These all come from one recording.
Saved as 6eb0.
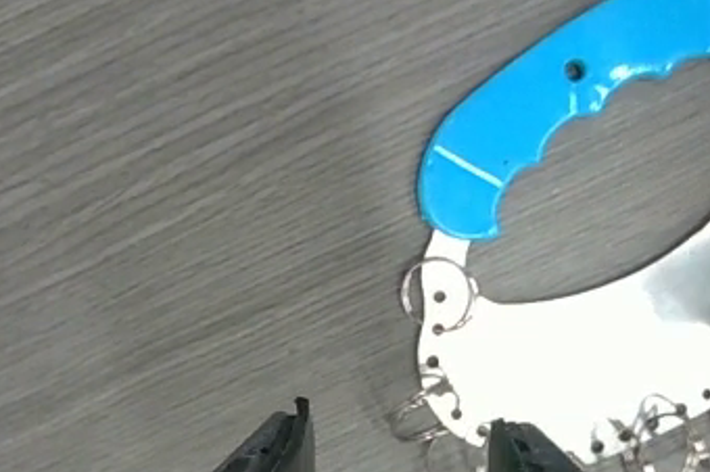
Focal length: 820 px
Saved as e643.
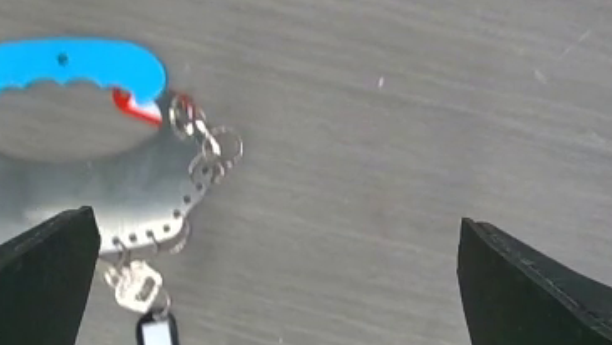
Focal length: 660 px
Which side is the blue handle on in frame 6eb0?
right
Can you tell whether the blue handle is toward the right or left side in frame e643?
left
